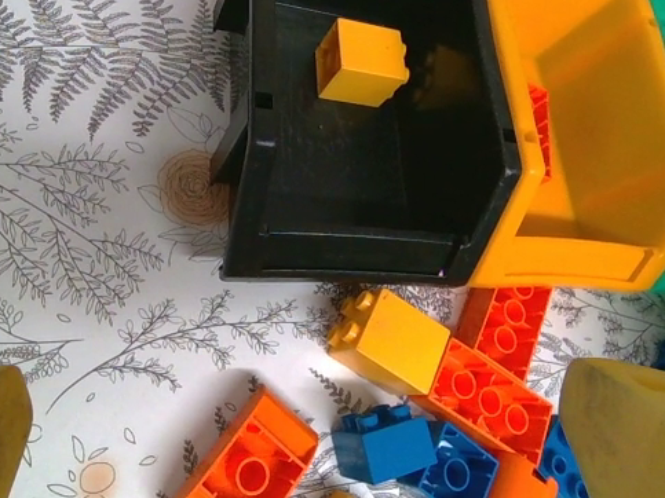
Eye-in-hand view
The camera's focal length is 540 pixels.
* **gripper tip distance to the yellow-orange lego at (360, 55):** 22 cm.
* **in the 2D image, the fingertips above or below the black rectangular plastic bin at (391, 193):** Below.
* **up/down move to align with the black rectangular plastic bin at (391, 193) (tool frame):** 6 cm down.
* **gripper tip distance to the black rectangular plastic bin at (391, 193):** 21 cm.
